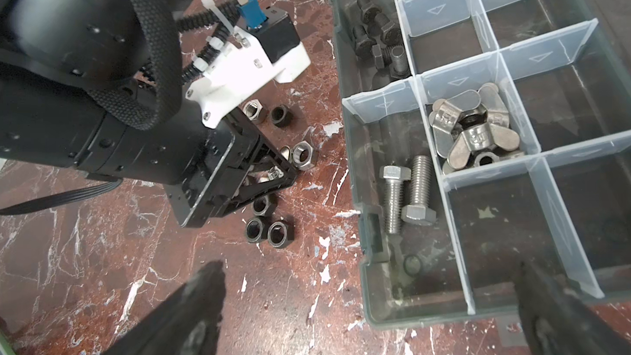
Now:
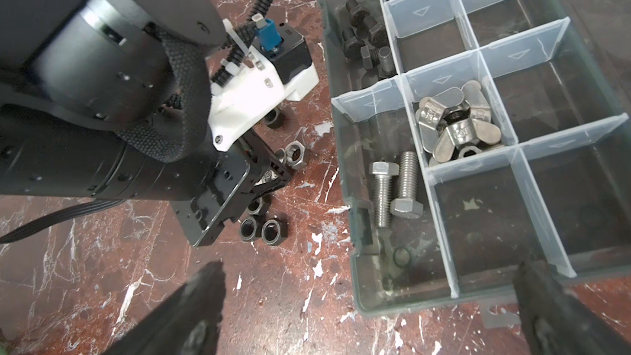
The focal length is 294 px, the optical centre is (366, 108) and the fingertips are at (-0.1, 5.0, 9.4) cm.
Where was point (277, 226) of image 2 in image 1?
[283, 228]
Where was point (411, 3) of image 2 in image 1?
[426, 0]
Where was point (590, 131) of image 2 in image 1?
[618, 141]
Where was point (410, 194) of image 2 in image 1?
[423, 200]
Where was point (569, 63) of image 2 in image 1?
[592, 67]
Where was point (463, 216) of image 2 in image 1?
[478, 224]
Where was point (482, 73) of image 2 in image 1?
[500, 75]
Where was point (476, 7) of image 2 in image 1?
[494, 6]
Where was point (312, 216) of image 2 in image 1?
[320, 219]
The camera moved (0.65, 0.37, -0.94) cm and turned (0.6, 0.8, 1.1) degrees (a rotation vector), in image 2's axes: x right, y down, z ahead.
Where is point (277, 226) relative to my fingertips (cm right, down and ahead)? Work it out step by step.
In image 1: (283, 228)
Lens distortion: small
Corrected for the turn = (283, 228) rotated by (-0.6, -0.8, -1.1) degrees = (281, 234)
Disparity in y = 234 - 226 = 8 px, too small to triangulate
Depth by eye ≈ 27.4 cm
Right of the camera ≈ -8.3 cm
Down from the camera ≈ 10.3 cm
Offset = (right, down, depth) - fingertips = (-8.3, 10.3, 27.4) - (-0.1, 5.0, 9.4) = (-8.2, 5.3, 18.0) cm
Is that point where the fingertips would close? no
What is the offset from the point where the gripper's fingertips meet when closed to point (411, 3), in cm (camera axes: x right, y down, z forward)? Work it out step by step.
In image 1: (426, 0)
Lens distortion: small
Corrected for the turn = (426, 0) rotated by (-0.6, -0.8, -1.1) degrees = (419, 3)
Disparity in x = 419 - 411 = 8 px, too small to triangulate
Depth by eye ≈ 27.1 cm
Right of the camera ≈ 4.1 cm
Down from the camera ≈ -9.1 cm
Offset = (right, down, depth) - fingertips = (4.1, -9.1, 27.1) - (-0.1, 5.0, 9.4) = (4.2, -14.1, 17.7) cm
Is that point where the fingertips would close? no
